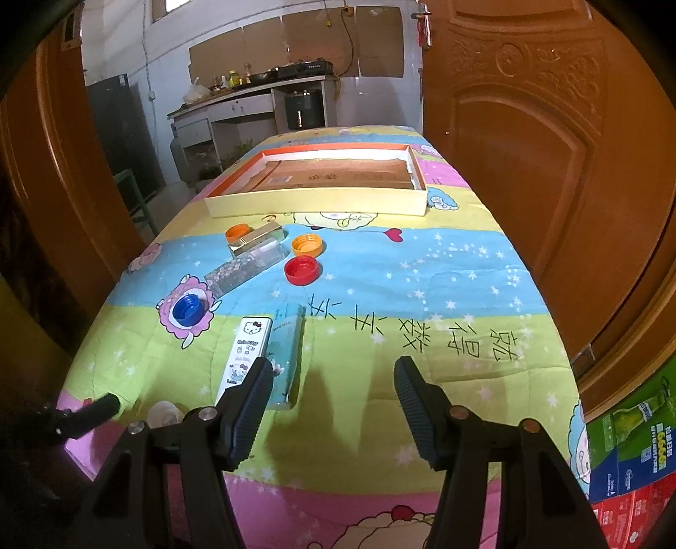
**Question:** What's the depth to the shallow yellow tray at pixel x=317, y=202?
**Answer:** about 30.4 cm

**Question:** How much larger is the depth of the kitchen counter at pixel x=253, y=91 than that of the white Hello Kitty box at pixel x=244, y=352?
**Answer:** about 101.0 cm

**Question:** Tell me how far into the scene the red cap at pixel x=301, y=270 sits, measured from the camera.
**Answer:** about 23.7 cm

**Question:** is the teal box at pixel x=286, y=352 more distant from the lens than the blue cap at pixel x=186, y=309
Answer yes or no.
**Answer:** no

